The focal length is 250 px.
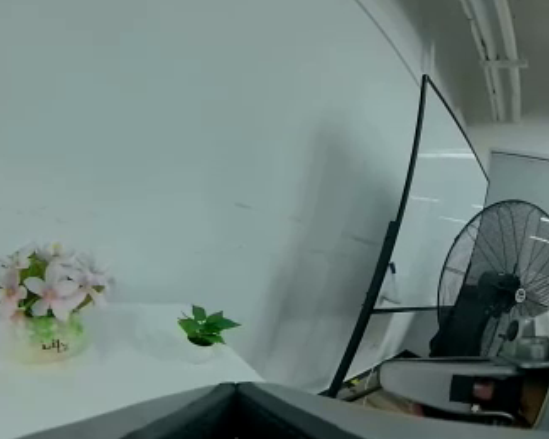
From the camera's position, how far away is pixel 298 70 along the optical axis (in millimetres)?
894

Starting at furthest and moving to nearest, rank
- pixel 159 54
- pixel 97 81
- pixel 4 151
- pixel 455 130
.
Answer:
1. pixel 455 130
2. pixel 159 54
3. pixel 97 81
4. pixel 4 151

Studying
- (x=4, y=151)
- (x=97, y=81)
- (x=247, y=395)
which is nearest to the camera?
(x=247, y=395)

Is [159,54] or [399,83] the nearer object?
[159,54]

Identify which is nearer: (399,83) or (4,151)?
(4,151)

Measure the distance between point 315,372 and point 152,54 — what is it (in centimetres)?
161.3

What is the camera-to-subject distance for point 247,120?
78.1cm

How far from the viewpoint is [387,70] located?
1334 mm

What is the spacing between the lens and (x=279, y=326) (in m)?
1.024

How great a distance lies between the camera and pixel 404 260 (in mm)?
958

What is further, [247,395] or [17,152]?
[17,152]

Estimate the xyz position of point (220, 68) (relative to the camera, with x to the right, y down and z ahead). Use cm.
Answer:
(-14.3, -44.6, 69.6)

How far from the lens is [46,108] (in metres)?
0.417

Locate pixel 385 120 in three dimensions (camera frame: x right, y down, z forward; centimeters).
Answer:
(60.8, -54.1, 135.4)

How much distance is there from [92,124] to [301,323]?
1103 millimetres

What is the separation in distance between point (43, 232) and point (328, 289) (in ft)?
3.798

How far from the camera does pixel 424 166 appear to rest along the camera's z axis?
960mm

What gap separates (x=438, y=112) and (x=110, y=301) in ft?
4.517

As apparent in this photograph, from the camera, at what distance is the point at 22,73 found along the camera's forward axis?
14.47 inches

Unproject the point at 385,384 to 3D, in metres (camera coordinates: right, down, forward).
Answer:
(0.085, 0.114, 0.157)

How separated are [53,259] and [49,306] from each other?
0.096 m

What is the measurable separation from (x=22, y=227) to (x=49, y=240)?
0.070 m

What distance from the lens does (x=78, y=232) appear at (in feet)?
1.620
